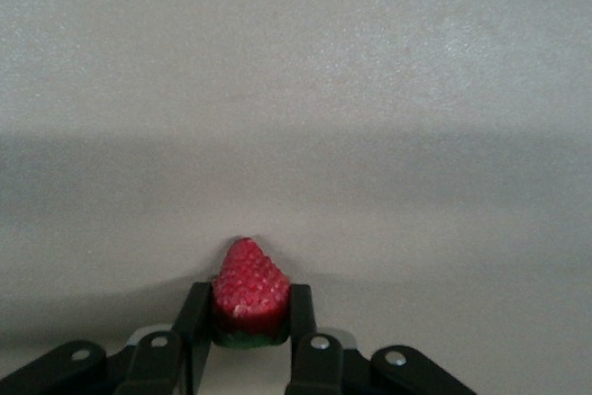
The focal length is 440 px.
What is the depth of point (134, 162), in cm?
15.4
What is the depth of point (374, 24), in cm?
15.9
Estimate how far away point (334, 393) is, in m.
0.090
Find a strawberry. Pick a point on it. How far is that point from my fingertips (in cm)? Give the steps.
Where the fingertips would meet: pixel (250, 326), depth ≈ 16.4 cm
Strawberry: pixel (248, 295), depth ≈ 14.3 cm
Forward = object depth - fingertip depth = 14.3 - 16.4 = -2.1 cm
Right of the fingertips ≈ 0.1 cm
Down from the fingertips ≈ -1.8 cm
Distance = sqrt(forward^2 + right^2 + down^2) = sqrt((-2.1)^2 + 0.1^2 + (-1.8)^2) = 2.8 cm
